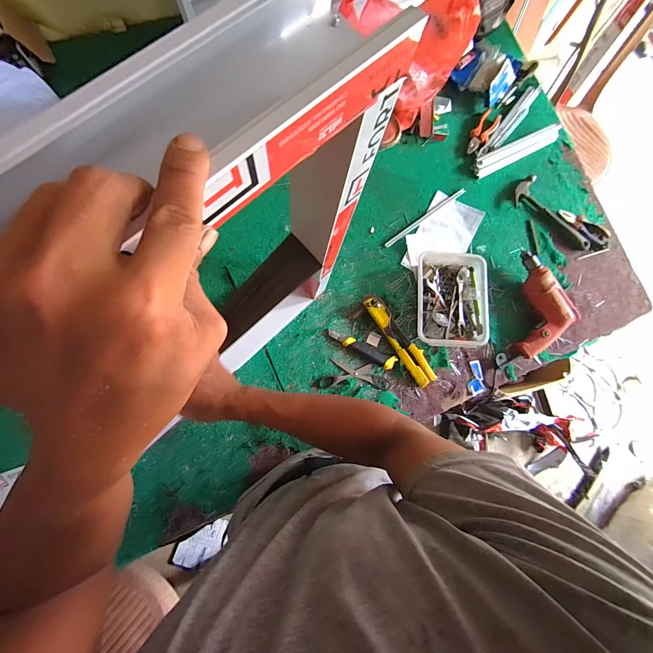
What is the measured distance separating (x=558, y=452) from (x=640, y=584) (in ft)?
5.27

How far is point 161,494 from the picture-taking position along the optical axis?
2.121 feet

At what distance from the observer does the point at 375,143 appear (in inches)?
10.26

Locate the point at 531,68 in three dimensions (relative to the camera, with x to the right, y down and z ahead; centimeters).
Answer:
(58.8, -74.0, 88.7)

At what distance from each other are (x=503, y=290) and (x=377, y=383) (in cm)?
40.1

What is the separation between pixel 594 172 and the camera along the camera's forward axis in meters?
1.20

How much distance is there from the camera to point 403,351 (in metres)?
0.72

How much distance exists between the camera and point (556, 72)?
1.05 m

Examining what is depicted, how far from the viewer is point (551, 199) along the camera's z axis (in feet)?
2.79

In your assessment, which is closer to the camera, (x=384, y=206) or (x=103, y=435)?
(x=103, y=435)

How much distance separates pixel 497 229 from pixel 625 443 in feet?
4.93

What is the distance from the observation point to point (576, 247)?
825mm

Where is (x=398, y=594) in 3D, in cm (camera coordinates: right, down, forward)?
(4.3, 15.7, 18.2)

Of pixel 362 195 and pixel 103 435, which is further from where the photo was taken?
pixel 362 195

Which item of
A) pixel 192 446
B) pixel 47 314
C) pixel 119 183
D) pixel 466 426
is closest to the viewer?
pixel 47 314

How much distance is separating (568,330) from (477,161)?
50.0 cm

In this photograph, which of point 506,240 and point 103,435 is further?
point 506,240

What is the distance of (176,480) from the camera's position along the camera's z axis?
0.66m

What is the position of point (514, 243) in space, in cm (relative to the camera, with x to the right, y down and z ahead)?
(50.1, -22.2, 82.6)

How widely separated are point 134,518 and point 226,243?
614mm

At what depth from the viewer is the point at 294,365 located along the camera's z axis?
72.0cm

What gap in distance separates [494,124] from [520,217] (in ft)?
0.90

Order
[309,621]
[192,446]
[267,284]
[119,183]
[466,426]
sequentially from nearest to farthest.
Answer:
1. [119,183]
2. [309,621]
3. [267,284]
4. [192,446]
5. [466,426]
